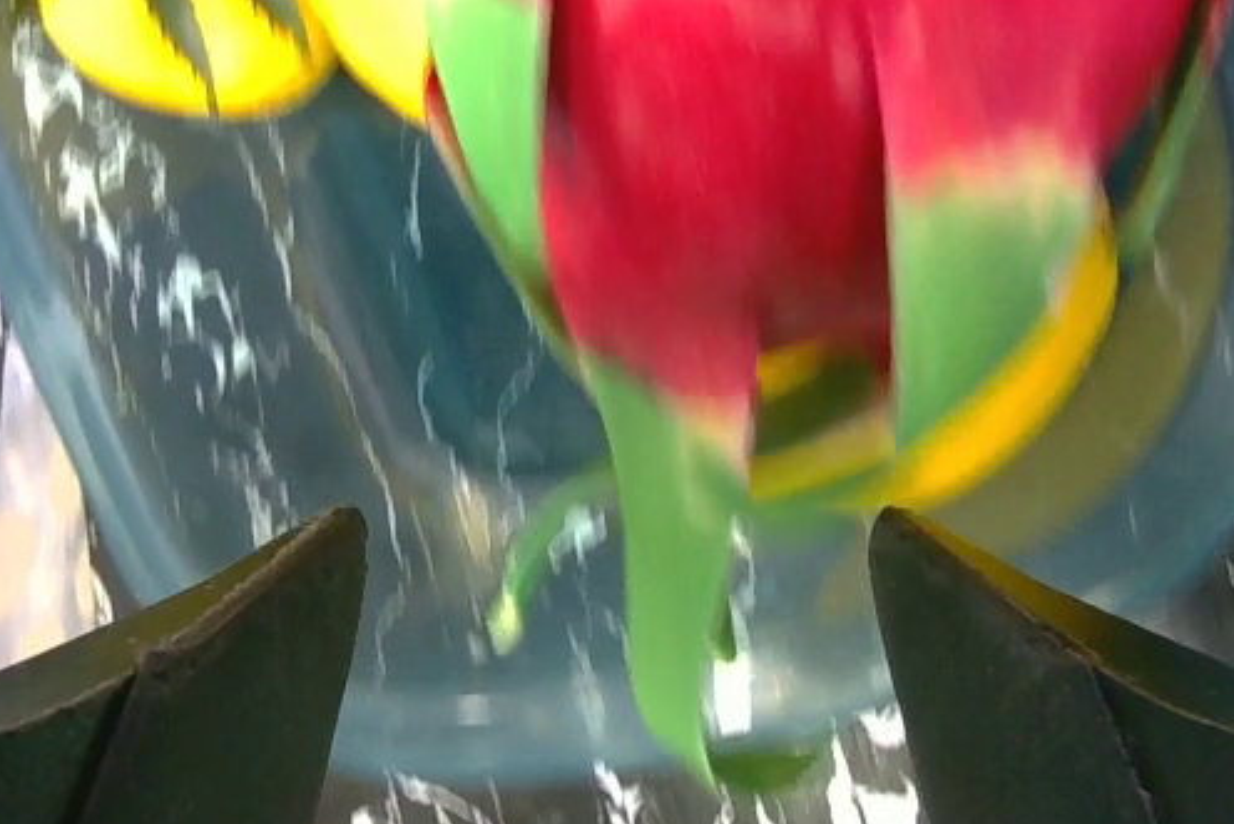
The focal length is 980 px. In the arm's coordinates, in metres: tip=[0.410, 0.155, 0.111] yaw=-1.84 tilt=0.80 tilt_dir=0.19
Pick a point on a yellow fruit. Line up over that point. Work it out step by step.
Yellow fruit: at (95, 8)
Where the gripper would land: (788, 420)
Offset right in the image ≈ -0.142 m
Offset up in the image ≈ 0.097 m
Image right, in the arm's axes = (cos(yaw), sin(yaw)) = (cos(-1.84), sin(-1.84)) = (-0.266, -0.964)
Image up, in the arm's axes = (-sin(yaw), cos(yaw)) = (0.964, -0.266)
Move = offset right · image right + offset up · image up = -0.142 · (-0.266, -0.964) + 0.097 · (0.964, -0.266) = (0.131, 0.111) m
Target = tip + move = (0.410, 0.155) + (0.131, 0.111) = (0.541, 0.266) m
Length of the move = √(0.131² + 0.111²) = 0.172 m
Lined up already (within 0.02 m)? 0.172 ≥ 0.02, so no
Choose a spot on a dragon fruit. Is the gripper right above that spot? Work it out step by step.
Dragon fruit: at (896, 3)
Where the gripper would land: (788, 420)
Offset right in the image ≈ 0.042 m
Offset up in the image ≈ 0.071 m
Image right, in the arm's axes = (cos(yaw), sin(yaw)) = (cos(-1.84), sin(-1.84)) = (-0.266, -0.964)
Image up, in the arm's axes = (-sin(yaw), cos(yaw)) = (0.964, -0.266)
Move = offset right · image right + offset up · image up = 0.042 · (-0.266, -0.964) + 0.071 · (0.964, -0.266) = (0.057, -0.059) m
Target = tip + move = (0.410, 0.155) + (0.057, -0.059) = (0.467, 0.096) m
Length of the move = √(0.057² + (-0.059)²) = 0.082 m
Lined up (within 0.02 m)? 0.082 ≥ 0.02, so no
